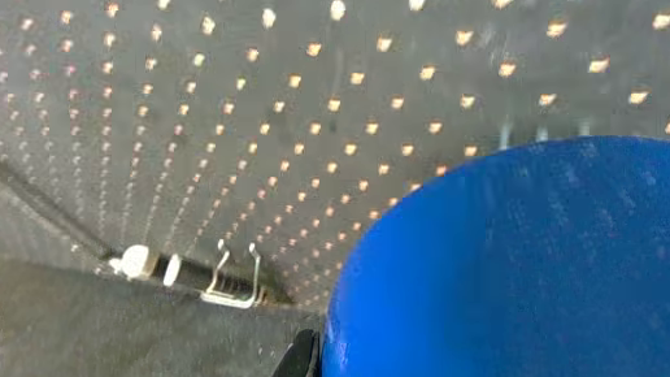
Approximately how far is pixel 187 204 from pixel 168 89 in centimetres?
10.9

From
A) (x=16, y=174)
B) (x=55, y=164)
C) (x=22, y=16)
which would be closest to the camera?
(x=22, y=16)

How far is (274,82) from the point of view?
0.175 meters

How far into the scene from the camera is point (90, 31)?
0.183 metres

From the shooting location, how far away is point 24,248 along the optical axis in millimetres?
485

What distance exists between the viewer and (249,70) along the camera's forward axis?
175 mm

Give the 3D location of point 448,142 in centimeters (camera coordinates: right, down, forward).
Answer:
(4.6, -1.9, 17.4)

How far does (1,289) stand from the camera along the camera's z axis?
0.563m

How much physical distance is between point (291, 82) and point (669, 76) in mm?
126

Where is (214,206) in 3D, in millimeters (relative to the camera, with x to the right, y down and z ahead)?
(-79, 12, 279)

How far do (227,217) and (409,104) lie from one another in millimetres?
168

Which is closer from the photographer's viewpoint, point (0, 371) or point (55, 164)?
point (55, 164)

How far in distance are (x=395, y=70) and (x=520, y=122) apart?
5.0cm

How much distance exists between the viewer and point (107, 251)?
41.2cm

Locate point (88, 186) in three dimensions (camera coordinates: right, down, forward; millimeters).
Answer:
(-177, -1, 307)

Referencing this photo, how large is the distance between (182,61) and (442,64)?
107 mm

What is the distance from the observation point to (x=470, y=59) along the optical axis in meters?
0.142

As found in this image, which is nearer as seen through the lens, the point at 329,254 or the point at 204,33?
the point at 204,33

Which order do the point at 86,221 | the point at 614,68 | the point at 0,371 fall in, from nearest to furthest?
the point at 614,68 → the point at 86,221 → the point at 0,371

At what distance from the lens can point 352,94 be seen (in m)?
0.168

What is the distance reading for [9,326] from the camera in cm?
51.8

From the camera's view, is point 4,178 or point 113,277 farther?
point 113,277

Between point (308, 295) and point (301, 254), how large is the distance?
0.081 metres
